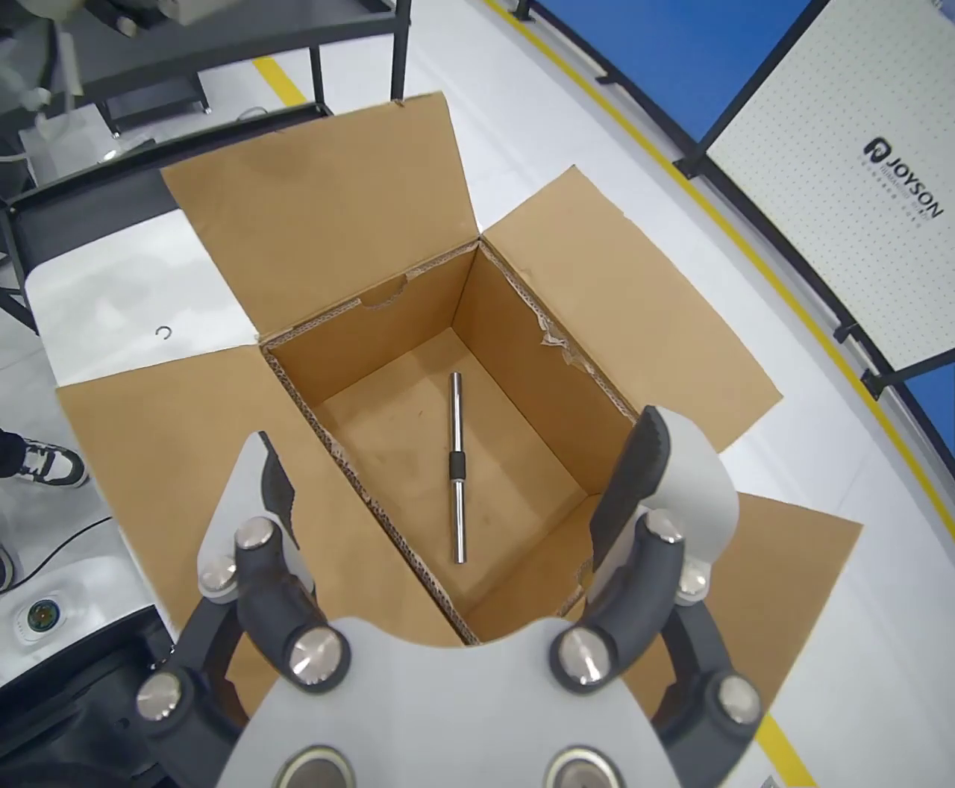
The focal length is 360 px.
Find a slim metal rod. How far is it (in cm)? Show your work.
Position in the image: (456, 516)
Opposite edges: (456, 371), (458, 563)
Size in the image = √((458 − 456)² + (563 − 371)²) = 192 px
Physical size ≈ 21.7 cm
Depth = focal length × physical size ÷ size in the image = 360 × 21.7 ÷ 192 = 40.7 cm
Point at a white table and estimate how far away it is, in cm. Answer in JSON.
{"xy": [113, 298], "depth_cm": 42.1}
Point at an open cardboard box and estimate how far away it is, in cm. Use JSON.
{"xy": [515, 351], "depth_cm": 40.8}
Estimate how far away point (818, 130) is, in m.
1.327
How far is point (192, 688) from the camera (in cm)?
6.2
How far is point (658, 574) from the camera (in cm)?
6.8
